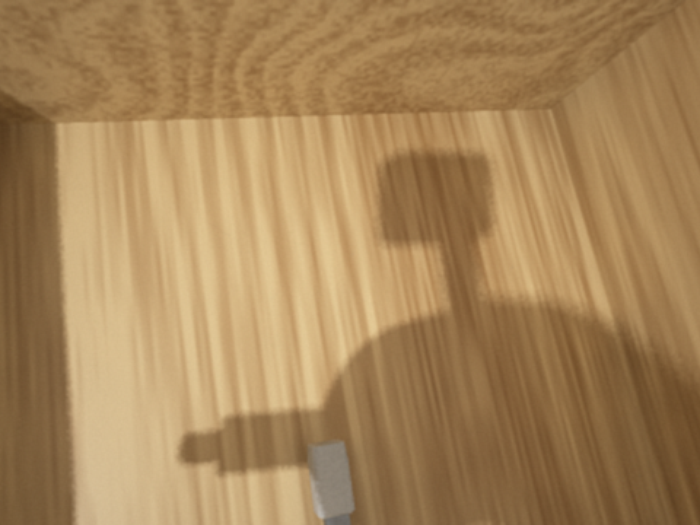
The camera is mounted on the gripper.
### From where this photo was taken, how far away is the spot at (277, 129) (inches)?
7.8 in

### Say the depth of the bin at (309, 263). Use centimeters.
18.8 cm

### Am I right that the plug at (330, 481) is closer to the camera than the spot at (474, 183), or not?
yep

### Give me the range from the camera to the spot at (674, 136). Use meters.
0.187 m

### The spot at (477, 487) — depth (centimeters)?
18.5 cm

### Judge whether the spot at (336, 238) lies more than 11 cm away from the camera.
yep

